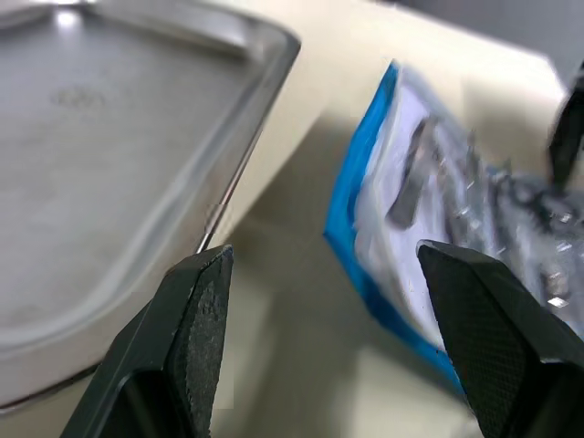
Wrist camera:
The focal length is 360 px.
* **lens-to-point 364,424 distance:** 0.105m.
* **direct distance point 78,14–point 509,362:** 0.347m.
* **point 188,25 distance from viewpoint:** 0.273m.
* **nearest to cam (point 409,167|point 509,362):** Point 509,362.
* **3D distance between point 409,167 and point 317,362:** 0.075m.
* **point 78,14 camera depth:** 0.274m.
